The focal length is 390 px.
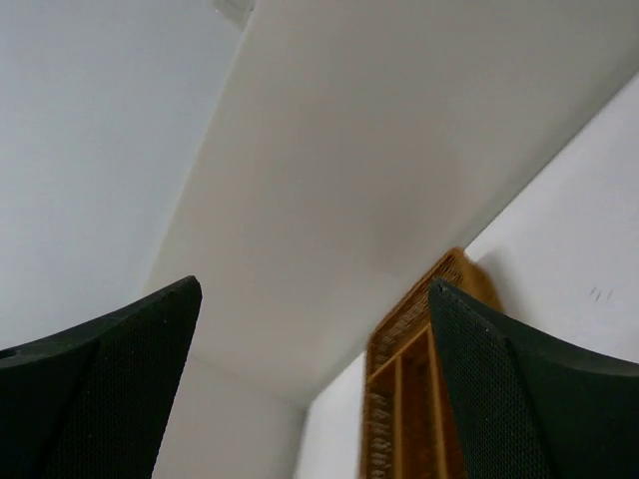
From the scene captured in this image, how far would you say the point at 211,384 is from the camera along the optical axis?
107.6cm

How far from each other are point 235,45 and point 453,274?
60.3 cm

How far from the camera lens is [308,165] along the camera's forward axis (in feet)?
2.49

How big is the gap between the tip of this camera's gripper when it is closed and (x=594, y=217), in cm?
49.1

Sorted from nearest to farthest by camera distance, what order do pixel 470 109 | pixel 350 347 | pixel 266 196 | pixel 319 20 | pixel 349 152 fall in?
pixel 319 20, pixel 470 109, pixel 349 152, pixel 266 196, pixel 350 347

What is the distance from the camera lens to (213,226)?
0.86 m

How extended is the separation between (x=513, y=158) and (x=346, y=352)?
2.009 feet

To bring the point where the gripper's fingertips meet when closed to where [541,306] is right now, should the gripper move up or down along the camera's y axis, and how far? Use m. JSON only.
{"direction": "down", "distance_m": 0.071}

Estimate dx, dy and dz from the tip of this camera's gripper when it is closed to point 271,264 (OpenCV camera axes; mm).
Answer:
(-124, 45, 745)

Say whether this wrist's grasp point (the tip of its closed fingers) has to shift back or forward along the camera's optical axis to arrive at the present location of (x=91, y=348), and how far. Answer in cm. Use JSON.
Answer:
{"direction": "back", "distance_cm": 6.4}

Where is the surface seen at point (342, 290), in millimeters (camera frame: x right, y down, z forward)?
(34, 126, 910)

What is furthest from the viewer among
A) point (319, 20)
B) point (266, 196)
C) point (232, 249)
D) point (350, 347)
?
point (350, 347)

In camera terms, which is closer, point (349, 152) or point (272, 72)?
point (272, 72)

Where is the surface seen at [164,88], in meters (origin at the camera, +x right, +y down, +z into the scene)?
(-0.341, -0.309, 0.809)

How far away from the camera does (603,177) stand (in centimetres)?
51.8

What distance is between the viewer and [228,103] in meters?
0.72

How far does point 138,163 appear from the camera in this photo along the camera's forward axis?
2.899ft

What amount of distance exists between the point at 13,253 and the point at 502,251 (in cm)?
117.0

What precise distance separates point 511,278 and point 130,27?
33.00 inches

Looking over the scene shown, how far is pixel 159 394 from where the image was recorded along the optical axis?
118 millimetres

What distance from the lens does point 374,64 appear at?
2.138 ft

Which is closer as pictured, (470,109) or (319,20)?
(319,20)

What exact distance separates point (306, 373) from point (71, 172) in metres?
0.77

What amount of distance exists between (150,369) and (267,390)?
43.70 inches

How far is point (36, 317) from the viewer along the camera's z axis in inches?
42.49

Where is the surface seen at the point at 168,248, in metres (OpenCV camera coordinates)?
(-0.372, 0.029, 0.907)

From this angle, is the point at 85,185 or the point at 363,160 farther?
the point at 85,185
